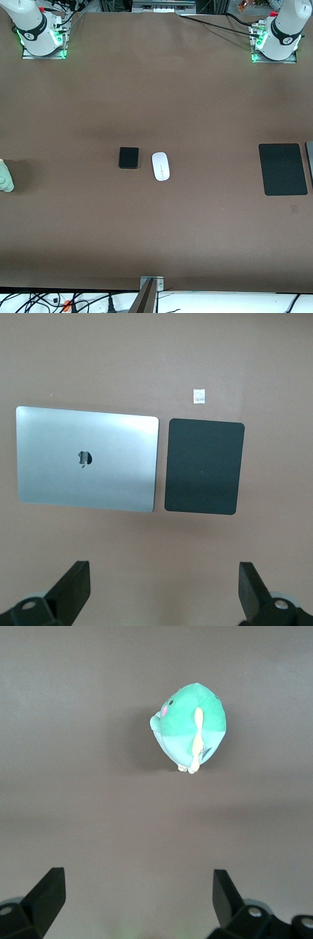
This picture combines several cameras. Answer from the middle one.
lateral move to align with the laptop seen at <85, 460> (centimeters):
19.6 to the left
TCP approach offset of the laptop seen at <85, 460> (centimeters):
38.8
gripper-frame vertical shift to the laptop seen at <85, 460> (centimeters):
5.5 up
